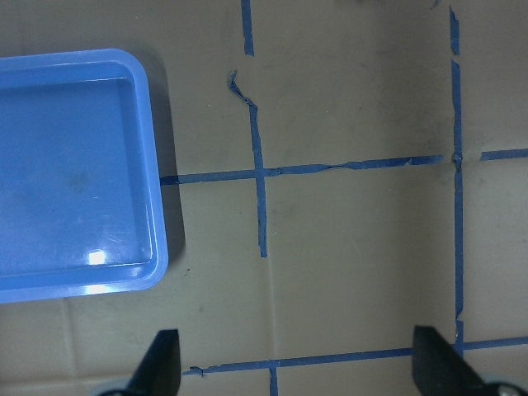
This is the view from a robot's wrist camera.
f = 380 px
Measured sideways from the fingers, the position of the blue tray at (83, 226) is 22.7cm to the left.
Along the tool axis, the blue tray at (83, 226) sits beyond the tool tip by 28.5cm.
